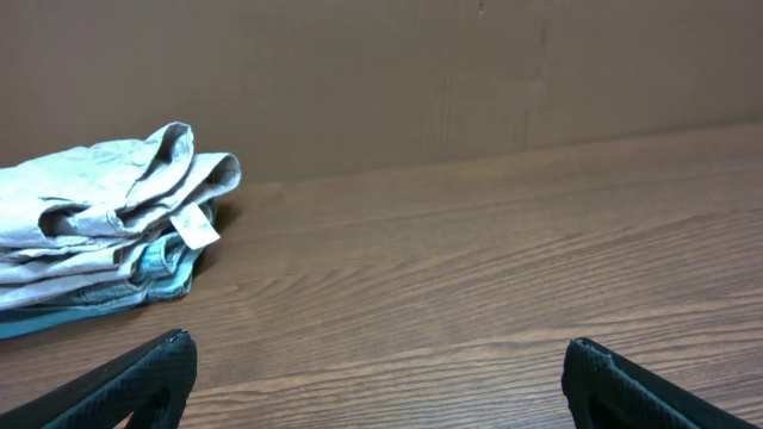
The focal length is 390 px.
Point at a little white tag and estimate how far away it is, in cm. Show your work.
Pixel: (188, 221)
Edges: (181, 208), (206, 245)
Span in pixels = √((206 - 181)² + (245 - 208)²) = 45 px
Actual span ≈ 4.5 cm
Distance from the camera = focal length × actual span / span in pixels = 390 × 4.5 / 45 = 39.0 cm
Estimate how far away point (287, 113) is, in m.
0.553
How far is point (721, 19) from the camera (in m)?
0.594
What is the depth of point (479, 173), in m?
0.584
